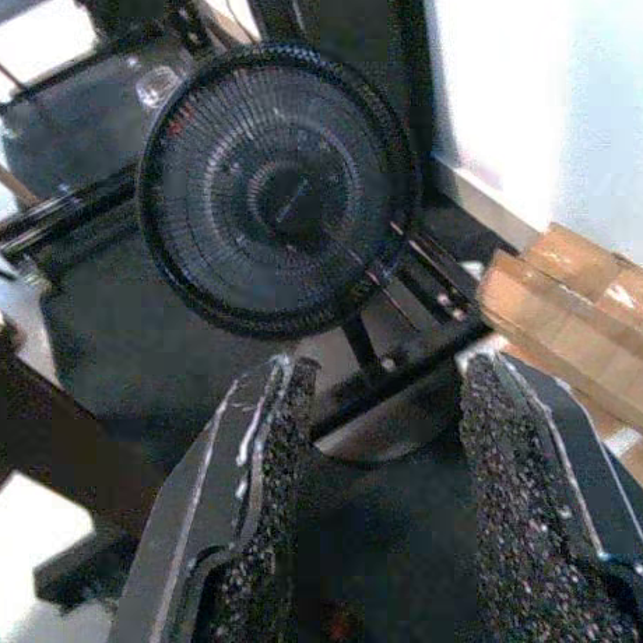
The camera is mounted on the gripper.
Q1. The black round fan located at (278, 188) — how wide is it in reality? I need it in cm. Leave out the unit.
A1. 32.6

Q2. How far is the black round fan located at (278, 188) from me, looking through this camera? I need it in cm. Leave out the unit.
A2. 64.8

